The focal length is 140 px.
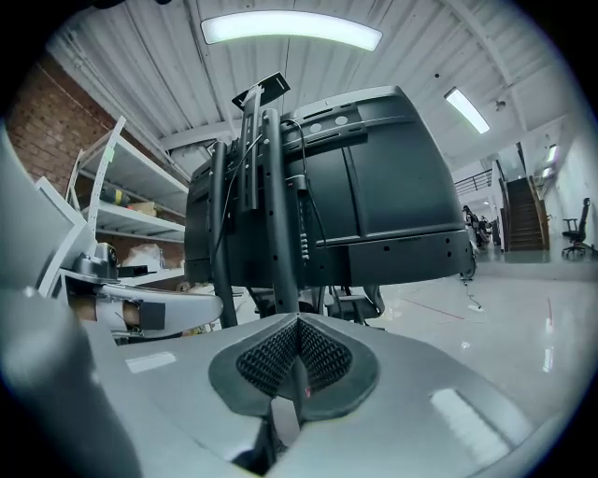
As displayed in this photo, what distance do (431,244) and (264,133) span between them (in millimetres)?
473

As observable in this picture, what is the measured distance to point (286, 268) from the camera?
271 millimetres

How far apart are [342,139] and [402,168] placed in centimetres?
17.4

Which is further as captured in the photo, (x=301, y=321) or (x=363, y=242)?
(x=363, y=242)

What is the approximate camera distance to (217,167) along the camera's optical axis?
378mm

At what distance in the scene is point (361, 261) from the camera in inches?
11.73

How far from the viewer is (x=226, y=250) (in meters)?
0.371

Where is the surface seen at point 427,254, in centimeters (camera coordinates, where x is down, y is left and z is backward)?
(2.9, -27.8, -24.6)

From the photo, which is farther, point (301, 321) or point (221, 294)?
point (221, 294)

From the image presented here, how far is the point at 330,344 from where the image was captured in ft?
0.240

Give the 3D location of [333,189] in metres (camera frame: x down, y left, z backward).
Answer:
(-0.140, -0.090, -0.362)

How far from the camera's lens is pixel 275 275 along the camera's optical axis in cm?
27.3

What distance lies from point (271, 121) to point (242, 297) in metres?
3.317

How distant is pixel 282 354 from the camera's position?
0.083 m

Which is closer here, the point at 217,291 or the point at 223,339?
the point at 223,339

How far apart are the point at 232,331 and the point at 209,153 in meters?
2.320

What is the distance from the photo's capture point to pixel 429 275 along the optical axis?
24.0 centimetres
